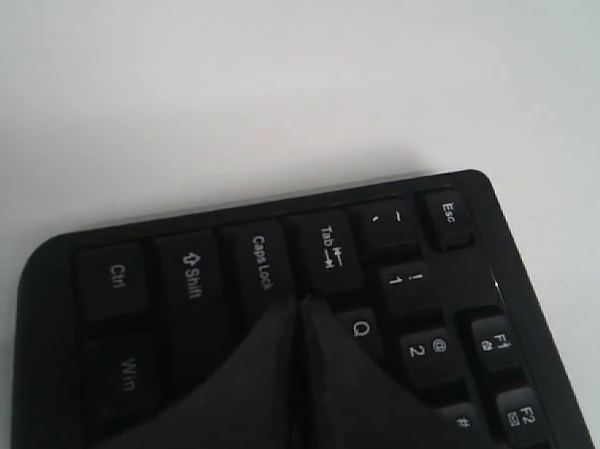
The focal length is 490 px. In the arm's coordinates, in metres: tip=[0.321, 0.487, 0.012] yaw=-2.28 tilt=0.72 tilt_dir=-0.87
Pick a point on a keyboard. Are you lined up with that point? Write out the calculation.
Keyboard: pixel (134, 310)
Spot straight below the gripper: (281, 365)
Error right in the image ~ -0.041 m
Error up in the image ~ 0.012 m
Image right, in the arm's axes = (cos(yaw), sin(yaw)) = (cos(-2.28), sin(-2.28)) = (-0.651, -0.759)
Image up, in the arm's axes = (-sin(yaw), cos(yaw)) = (0.759, -0.651)
Move = error right * image right + error up * image up = -0.041 * (-0.651, -0.759) + 0.012 * (0.759, -0.651) = (0.036, 0.023) m
Goal = tip + move = (0.321, 0.487) + (0.036, 0.023) = (0.357, 0.510) m
Distance to move = sqrt(0.036**2 + 0.023**2) = 0.043 m
Lined up (within 0.02 m)? 0.043 >= 0.02, so no
